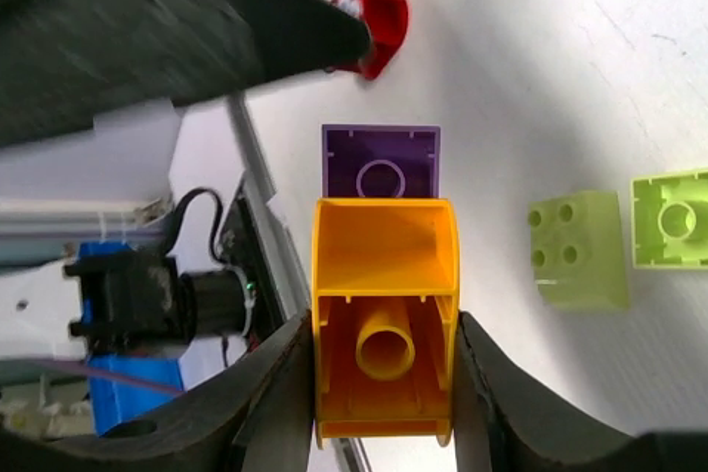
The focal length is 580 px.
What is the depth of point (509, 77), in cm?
27.6
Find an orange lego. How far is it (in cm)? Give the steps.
Position in the image: (385, 293)
Edges: (385, 200), (385, 434)
Span in pixels = 434 - 200 = 234 px
Actual span: about 5.4 cm
Depth = focal length * actual span / span in pixels = 580 * 5.4 / 234 = 13.4 cm
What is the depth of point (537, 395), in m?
0.090
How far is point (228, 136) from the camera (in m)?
0.593
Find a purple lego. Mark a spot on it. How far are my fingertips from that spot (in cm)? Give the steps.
Where the fingertips would meet: pixel (388, 321), depth: about 14.9 cm
Purple lego: pixel (371, 160), depth: about 16.1 cm
Forward = object depth - fingertip depth = 16.1 - 14.9 = 1.2 cm
Right of the fingertips: about -0.5 cm
Down from the fingertips: about -4.3 cm
Total distance = sqrt(forward^2 + right^2 + down^2) = sqrt(1.2^2 + (-0.5)^2 + (-4.3)^2) = 4.5 cm
